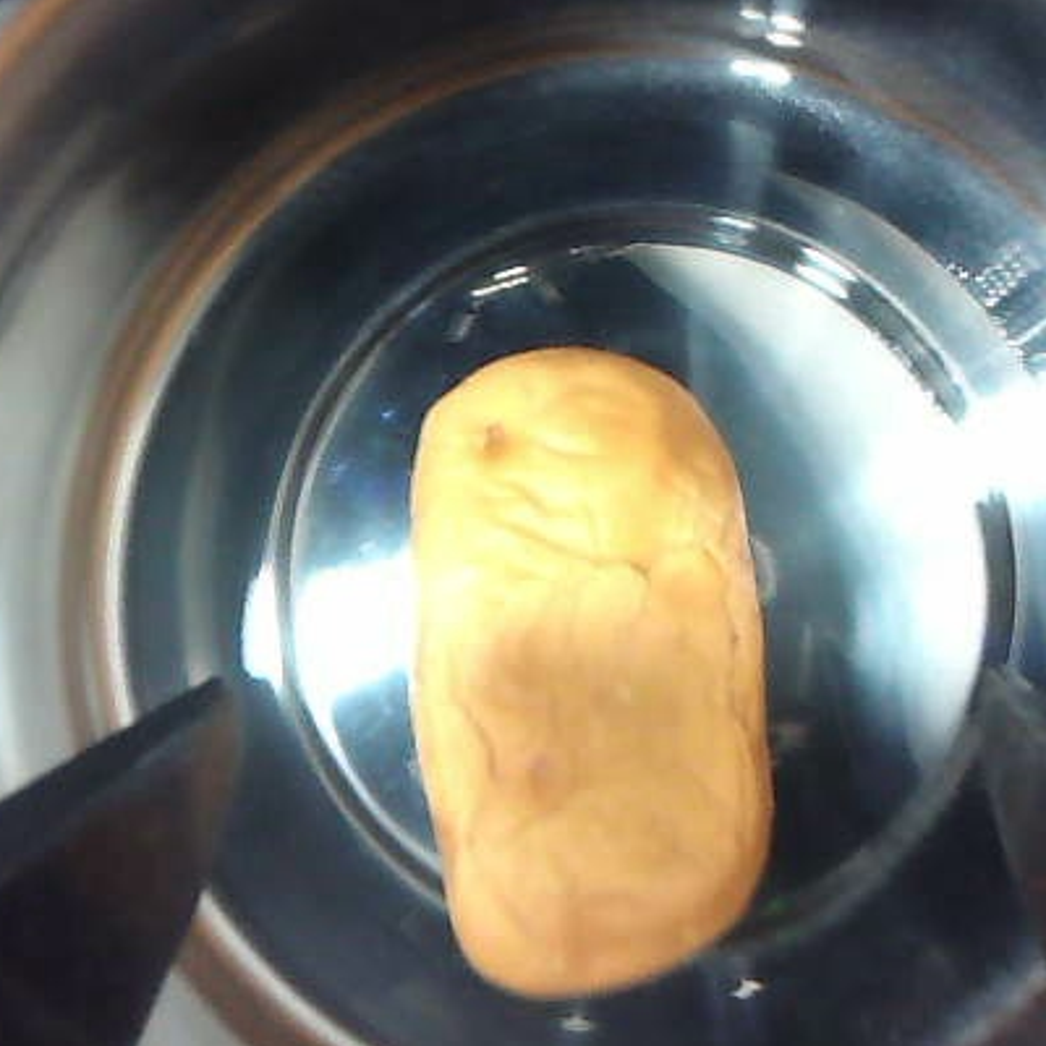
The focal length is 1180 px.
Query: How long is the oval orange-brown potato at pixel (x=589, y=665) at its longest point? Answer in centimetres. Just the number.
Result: 8.5
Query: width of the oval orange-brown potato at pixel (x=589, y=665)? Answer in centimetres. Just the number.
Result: 4.7
